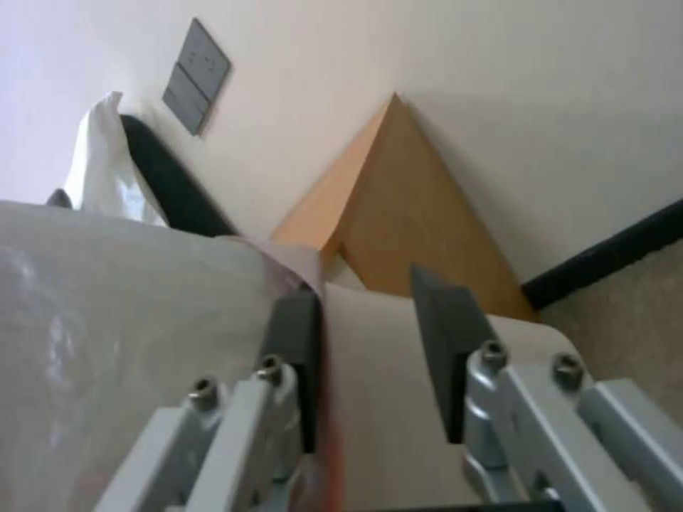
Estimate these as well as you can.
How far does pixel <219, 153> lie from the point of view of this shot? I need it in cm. 73.5 centimetres
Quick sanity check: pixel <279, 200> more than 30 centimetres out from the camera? yes
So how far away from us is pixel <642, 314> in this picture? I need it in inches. 20.6 inches
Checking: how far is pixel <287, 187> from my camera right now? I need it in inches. 28.3 inches
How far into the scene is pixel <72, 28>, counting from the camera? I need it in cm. 69.8 centimetres
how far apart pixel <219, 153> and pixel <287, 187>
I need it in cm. 16.0 centimetres
